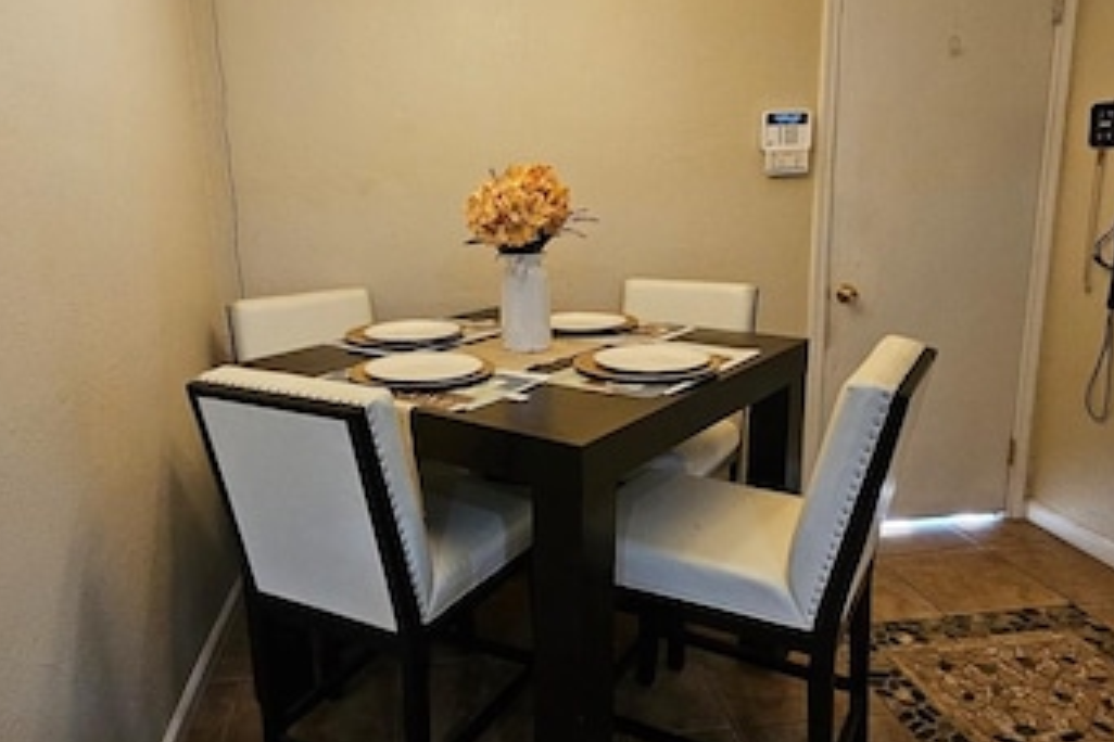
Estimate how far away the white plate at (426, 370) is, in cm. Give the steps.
Endpoints: (362, 370), (491, 370)
Real size ~ 29.1 cm
Size in pixels = 491 - 362 = 129 px
Focal length ~ 830 px
Depth = focal length * real size / size in pixels = 830 * 29.1 / 129 = 187.2 cm
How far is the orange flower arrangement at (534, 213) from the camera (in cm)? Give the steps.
Endpoints: (463, 219), (590, 219)
Real size ~ 30.1 cm
Size in pixels = 590 - 463 = 127 px
Depth = focal length * real size / size in pixels = 830 * 30.1 / 127 = 196.7 cm
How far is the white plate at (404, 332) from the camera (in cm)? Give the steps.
Endpoints: (345, 336), (463, 331)
Real size ~ 32.0 cm
Size in pixels = sqrt((463 - 345)**2 + (336 - 331)**2) = 118 px
Depth = focal length * real size / size in pixels = 830 * 32.0 / 118 = 225.1 cm
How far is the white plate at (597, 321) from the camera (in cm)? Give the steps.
Endpoints: (549, 323), (636, 324)
Real size ~ 24.5 cm
Size in pixels = sqrt((636 - 549)**2 + (324 - 323)**2) = 87 px
Depth = focal length * real size / size in pixels = 830 * 24.5 / 87 = 233.7 cm
